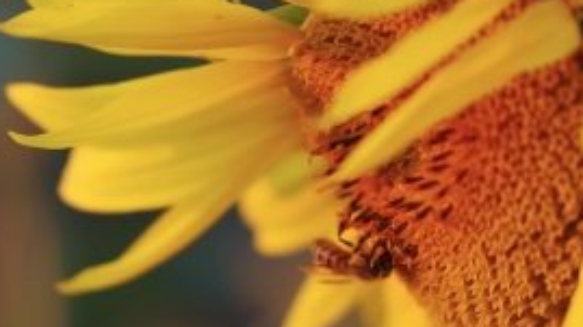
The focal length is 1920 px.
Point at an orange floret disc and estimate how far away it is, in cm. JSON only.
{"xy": [462, 182], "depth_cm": 27.9}
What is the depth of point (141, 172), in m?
0.32
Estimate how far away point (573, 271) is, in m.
0.28
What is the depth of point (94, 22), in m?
0.27
